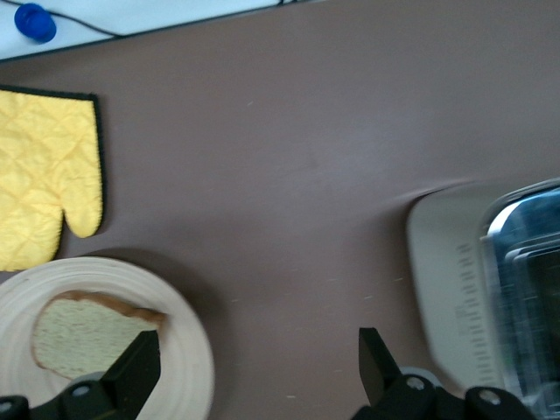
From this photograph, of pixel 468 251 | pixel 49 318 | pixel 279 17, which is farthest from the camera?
pixel 279 17

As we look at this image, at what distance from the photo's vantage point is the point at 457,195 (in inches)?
14.76

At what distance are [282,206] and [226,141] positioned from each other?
11.4 cm

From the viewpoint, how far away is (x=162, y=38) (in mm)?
439

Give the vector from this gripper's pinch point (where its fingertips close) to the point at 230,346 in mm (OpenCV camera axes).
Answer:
(-59, 124, 295)

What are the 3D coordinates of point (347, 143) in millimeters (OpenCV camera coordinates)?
(88, -91, 456)

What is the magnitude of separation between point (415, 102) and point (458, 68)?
0.255ft

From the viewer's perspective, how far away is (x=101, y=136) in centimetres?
43.2

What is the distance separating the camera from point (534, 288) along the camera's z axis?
0.29 metres

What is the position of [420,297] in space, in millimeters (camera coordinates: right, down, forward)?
(183, 113, 445)

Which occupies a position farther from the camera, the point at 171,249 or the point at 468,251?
the point at 171,249

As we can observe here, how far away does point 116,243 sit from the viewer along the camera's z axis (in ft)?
1.46

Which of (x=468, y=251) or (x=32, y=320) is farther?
(x=32, y=320)

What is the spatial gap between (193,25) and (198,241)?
0.28 m

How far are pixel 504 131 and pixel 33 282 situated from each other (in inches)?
25.16

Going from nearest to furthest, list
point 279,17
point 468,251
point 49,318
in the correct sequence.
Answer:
point 468,251 < point 49,318 < point 279,17

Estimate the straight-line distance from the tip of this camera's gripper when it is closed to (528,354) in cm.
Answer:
26.3

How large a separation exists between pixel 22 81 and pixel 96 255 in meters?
0.24

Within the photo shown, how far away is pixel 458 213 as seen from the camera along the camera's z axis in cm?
32.5

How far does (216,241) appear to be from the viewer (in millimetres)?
452

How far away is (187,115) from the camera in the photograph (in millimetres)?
444

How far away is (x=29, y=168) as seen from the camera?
1.358 feet

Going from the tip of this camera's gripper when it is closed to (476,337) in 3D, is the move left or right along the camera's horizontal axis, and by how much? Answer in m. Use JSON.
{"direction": "right", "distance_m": 0.198}

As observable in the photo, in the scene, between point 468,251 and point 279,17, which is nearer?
point 468,251

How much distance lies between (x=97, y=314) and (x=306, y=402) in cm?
29.9

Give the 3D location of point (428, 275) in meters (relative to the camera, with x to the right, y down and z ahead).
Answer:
(0.174, 0.076, 0.402)

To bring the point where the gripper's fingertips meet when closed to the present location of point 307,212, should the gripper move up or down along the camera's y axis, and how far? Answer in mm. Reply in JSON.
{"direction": "up", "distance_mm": 59}
